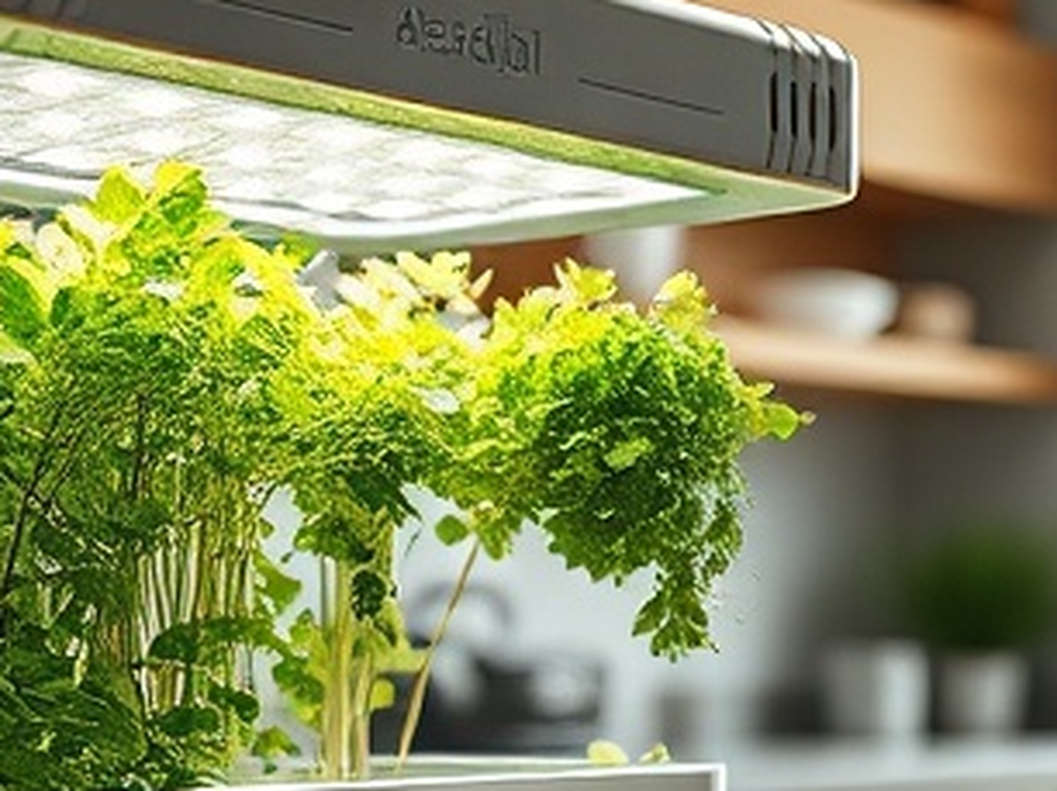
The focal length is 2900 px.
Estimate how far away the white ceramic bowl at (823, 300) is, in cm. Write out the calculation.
Edge pixels: (752, 285), (896, 314)
True size ≈ 20.6 cm
Size in the image = √((896 − 752)² + (314 − 285)²) = 147 px
Distance from the camera = focal length × true size ÷ size in the image = 2900 × 20.6 ÷ 147 = 406.4 cm
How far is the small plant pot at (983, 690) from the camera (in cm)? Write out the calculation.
Edge pixels: (933, 694), (1030, 693)
True size ≈ 15.0 cm
Size in the image = √((1030 − 933)² + (694 − 693)²) = 97 px
Distance from the camera = focal length × true size ÷ size in the image = 2900 × 15.0 ÷ 97 = 448.5 cm
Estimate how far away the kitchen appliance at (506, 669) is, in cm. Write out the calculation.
Edge pixels: (375, 719), (606, 719)
True size ≈ 27.3 cm
Size in the image = 606 − 375 = 231 px
Distance from the camera = focal length × true size ÷ size in the image = 2900 × 27.3 ÷ 231 = 342.7 cm
